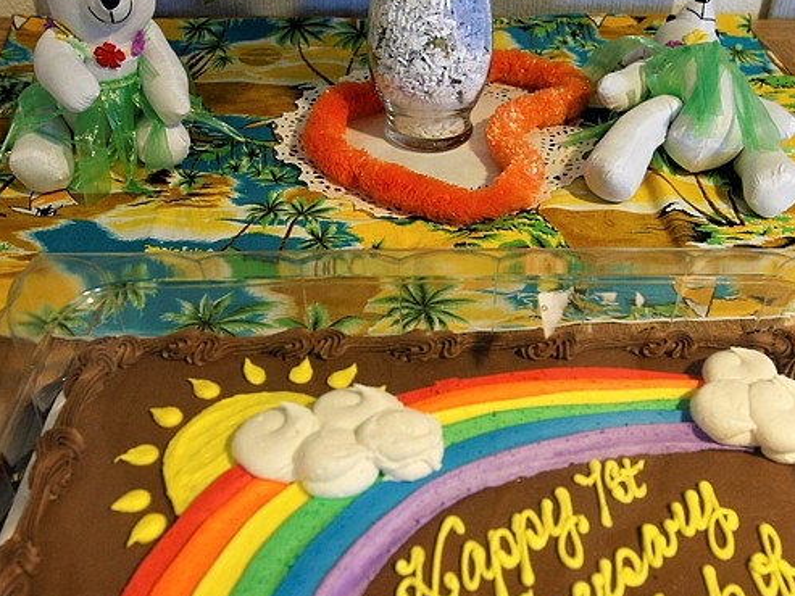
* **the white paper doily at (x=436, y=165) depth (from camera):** 745 millimeters
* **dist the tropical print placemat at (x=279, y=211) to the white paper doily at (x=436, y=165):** 113 millimeters
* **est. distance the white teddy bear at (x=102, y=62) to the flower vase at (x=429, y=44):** 200 millimeters
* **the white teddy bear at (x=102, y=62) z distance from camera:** 683 millimeters
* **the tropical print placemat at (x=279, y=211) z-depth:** 698 millimeters
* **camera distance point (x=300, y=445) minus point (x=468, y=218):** -164 millimeters
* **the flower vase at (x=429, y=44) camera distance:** 702 millimeters
